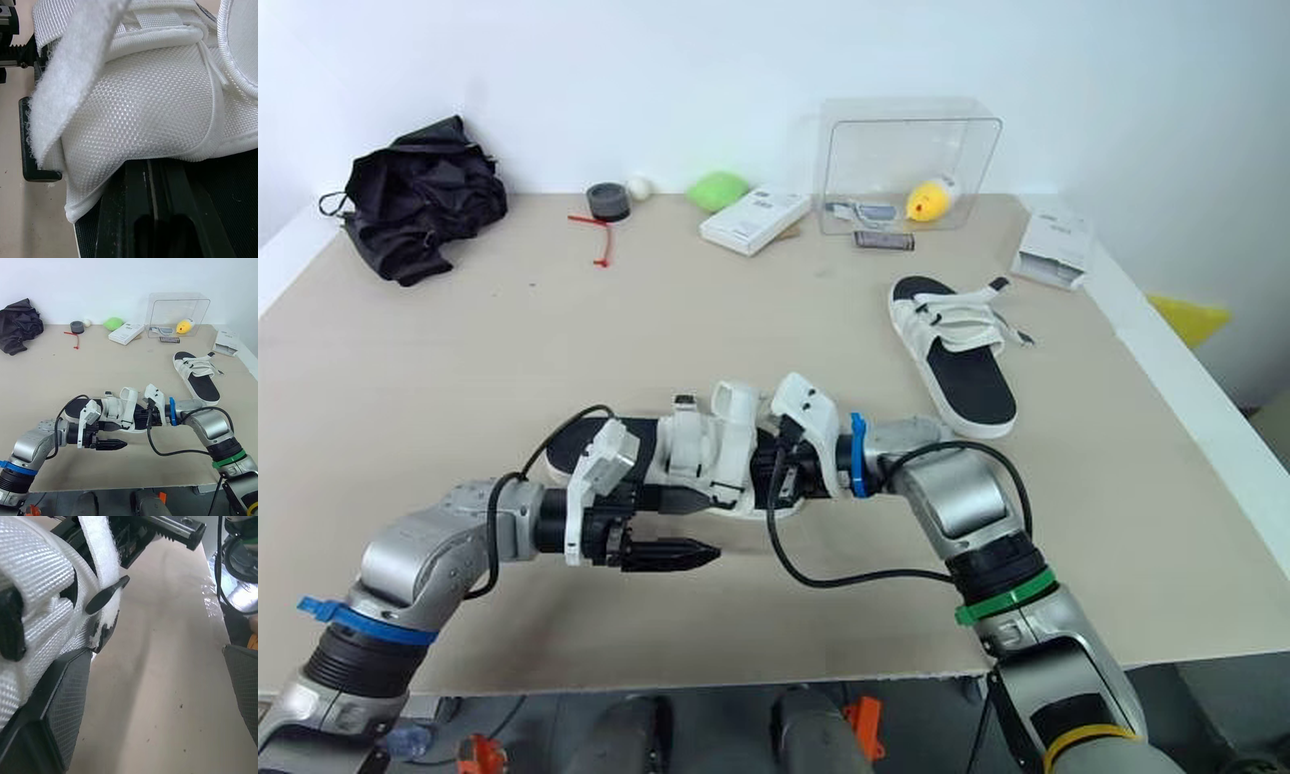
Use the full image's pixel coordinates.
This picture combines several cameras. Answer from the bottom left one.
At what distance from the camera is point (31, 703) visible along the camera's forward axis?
2.33 inches

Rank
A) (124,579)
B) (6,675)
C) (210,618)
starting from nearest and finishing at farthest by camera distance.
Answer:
(6,675) < (124,579) < (210,618)

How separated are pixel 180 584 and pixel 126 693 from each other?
0.207m

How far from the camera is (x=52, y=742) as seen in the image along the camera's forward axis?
0.199 feet

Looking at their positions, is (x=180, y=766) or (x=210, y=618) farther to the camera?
(x=210, y=618)

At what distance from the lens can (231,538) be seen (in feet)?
0.717

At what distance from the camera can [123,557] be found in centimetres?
13.8

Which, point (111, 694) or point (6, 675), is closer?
point (6, 675)

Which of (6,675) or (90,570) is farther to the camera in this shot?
(90,570)

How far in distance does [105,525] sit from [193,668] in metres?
0.127

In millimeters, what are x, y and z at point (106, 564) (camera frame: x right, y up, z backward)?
(-9, 35, -91)

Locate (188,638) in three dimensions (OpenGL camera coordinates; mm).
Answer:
(58, 6, -204)

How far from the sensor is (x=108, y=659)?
0.141 meters

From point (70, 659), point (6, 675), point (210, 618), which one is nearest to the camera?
point (6, 675)

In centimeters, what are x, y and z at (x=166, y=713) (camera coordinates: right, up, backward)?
(2.4, -4.3, -13.2)

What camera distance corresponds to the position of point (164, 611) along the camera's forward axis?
216 millimetres

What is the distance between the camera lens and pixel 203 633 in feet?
0.738

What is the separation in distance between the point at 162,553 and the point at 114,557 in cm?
27.1

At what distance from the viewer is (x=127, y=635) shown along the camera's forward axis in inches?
6.50

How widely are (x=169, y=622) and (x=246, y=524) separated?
11.6cm

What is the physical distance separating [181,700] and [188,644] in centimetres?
6.8

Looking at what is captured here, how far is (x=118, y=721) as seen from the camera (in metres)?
0.115

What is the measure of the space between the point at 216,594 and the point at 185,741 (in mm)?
275
